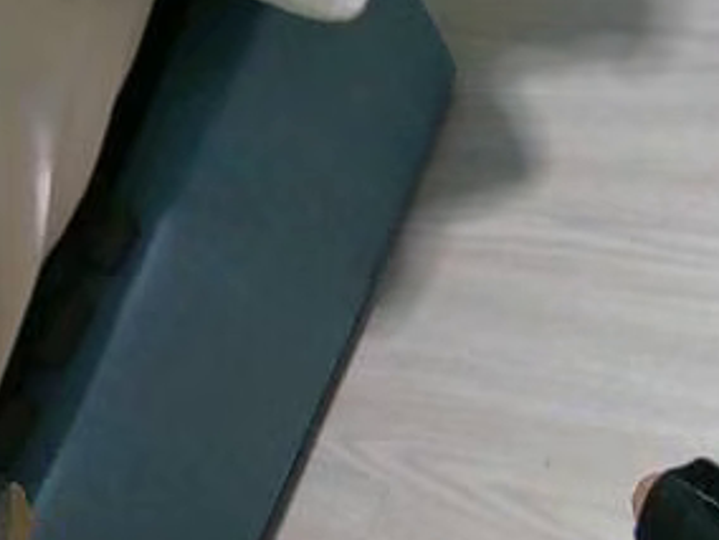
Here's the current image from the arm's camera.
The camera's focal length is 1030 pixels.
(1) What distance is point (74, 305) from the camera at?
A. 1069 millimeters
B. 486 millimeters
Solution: B.
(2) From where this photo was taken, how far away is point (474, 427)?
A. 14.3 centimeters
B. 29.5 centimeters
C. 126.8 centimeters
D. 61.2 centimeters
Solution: D.
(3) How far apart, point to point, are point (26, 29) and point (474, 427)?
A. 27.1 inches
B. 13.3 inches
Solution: B.
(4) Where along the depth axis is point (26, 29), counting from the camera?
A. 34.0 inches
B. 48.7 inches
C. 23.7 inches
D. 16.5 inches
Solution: D.
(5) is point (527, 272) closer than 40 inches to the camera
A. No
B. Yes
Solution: B.
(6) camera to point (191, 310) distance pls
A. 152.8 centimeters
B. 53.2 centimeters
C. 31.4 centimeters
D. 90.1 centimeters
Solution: B.
